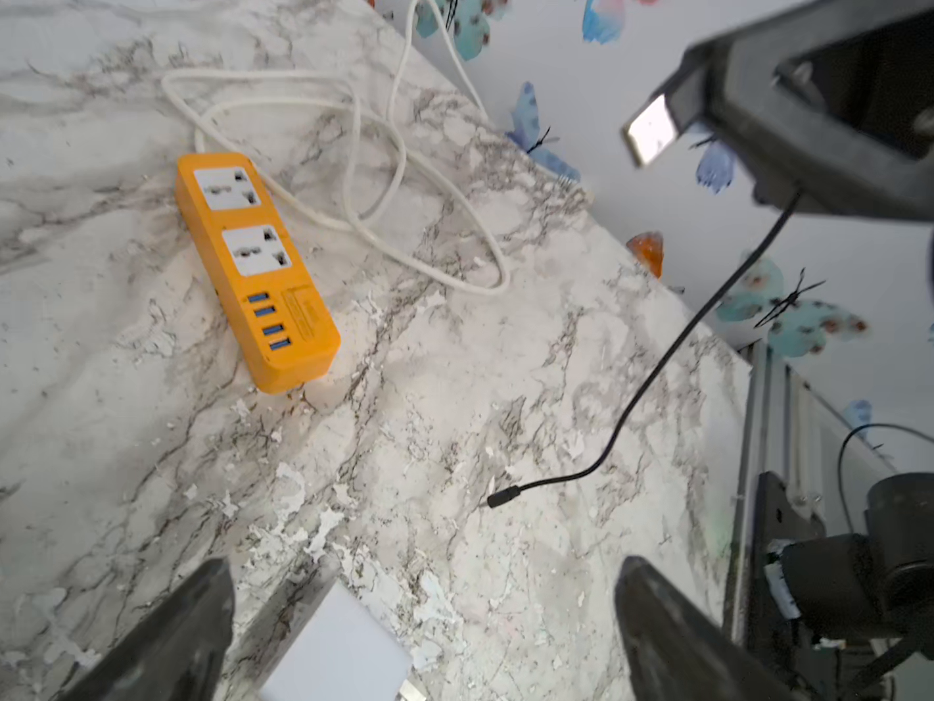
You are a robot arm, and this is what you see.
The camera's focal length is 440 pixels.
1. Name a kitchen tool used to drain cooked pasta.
A colander
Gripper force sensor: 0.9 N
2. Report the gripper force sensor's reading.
0.9 N
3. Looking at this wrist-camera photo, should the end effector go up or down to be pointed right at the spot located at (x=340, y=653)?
down
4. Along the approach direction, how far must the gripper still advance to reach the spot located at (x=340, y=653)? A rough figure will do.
approx. 51 millimetres
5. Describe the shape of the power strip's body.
It is a long rectangular block with rounded corners.
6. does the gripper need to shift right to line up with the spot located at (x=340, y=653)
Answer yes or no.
no
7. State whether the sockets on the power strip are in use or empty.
Empty, nothing plugged in
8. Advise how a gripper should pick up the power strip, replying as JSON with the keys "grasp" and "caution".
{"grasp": "close the fingers across the narrow sides of the body, near the middle", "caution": "avoid the sockets and do not tug on the attached cable"}
